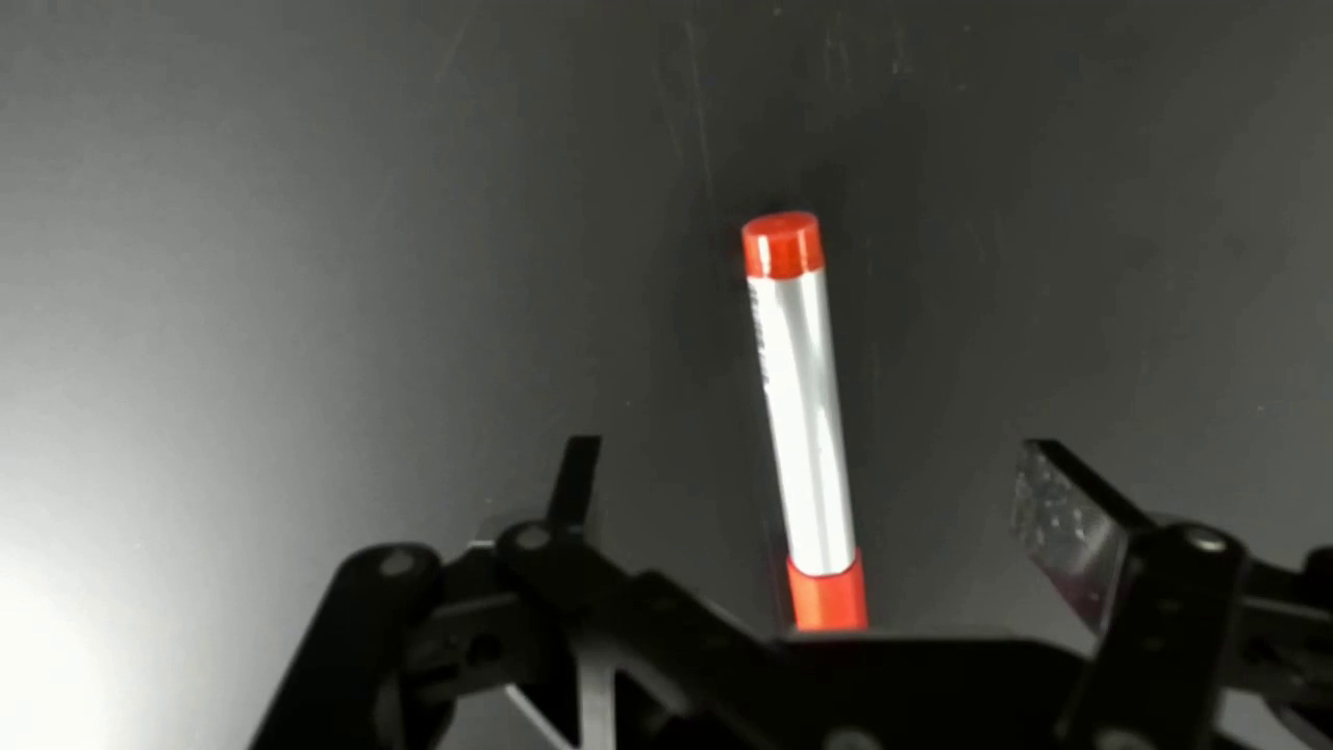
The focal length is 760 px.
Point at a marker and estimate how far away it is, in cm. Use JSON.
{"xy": [804, 416], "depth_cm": 17.8}
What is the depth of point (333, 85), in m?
0.148
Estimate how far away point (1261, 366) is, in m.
0.204
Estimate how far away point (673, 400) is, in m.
0.187
